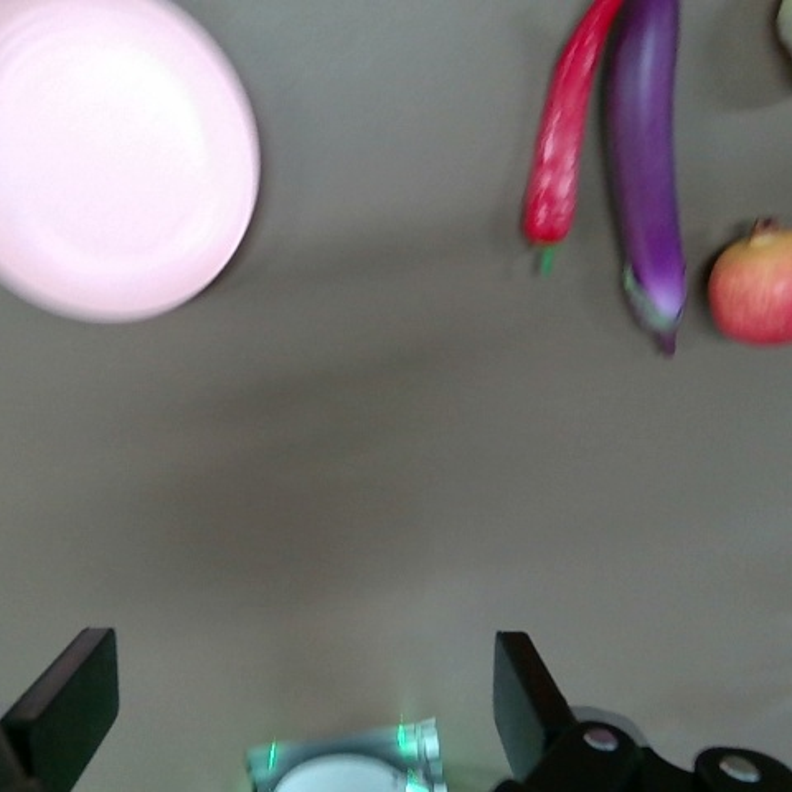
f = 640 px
If the eggplant were pushed farther away from the gripper in the camera view, which side of the gripper would it end up on, left or right?
right
If you kept only the pixel columns with index above width / 2, would the eggplant still be visible?
yes
To retreat from the pink plate near (x=91, y=139), should a gripper at the image's centre head left or right in the picture?
right
